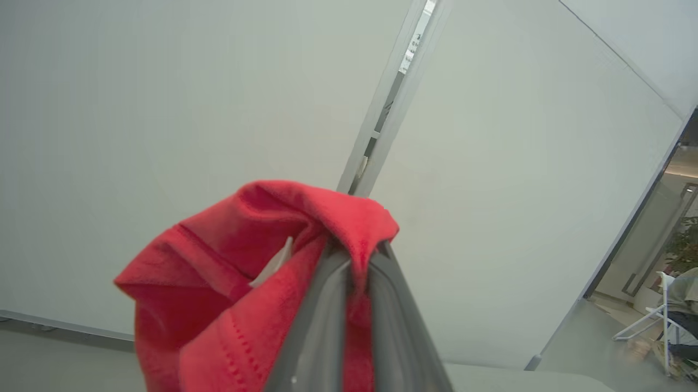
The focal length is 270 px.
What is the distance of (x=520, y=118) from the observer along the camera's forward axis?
68.9cm

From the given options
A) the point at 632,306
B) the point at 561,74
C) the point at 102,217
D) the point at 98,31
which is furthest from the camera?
the point at 632,306

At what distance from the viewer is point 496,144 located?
0.70 metres

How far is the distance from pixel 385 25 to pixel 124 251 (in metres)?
0.76

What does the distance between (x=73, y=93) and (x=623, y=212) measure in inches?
60.47

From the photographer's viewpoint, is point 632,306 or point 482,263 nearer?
point 482,263

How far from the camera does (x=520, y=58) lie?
641mm

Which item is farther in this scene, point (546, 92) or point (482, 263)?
point (482, 263)

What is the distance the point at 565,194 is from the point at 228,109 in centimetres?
95.8

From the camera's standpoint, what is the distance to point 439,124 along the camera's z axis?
25.54 inches

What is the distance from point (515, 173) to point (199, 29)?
2.700 ft

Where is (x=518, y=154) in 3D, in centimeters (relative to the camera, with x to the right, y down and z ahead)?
(46.5, -11.2, 72.1)

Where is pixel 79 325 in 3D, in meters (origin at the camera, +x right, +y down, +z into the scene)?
(-0.689, 0.333, 0.645)

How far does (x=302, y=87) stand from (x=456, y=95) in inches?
14.31

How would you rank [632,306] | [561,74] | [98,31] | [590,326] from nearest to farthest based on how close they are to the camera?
[98,31], [561,74], [590,326], [632,306]

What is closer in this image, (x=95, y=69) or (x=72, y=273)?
(x=95, y=69)

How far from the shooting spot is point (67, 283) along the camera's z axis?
0.57m

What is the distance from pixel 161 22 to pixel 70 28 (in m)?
0.16

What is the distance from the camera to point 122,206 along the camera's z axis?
0.56 meters

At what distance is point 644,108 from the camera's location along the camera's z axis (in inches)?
30.24

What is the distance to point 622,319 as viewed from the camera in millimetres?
2587

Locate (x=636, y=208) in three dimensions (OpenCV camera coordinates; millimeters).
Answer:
(989, 42, 874)

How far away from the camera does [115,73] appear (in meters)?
0.48
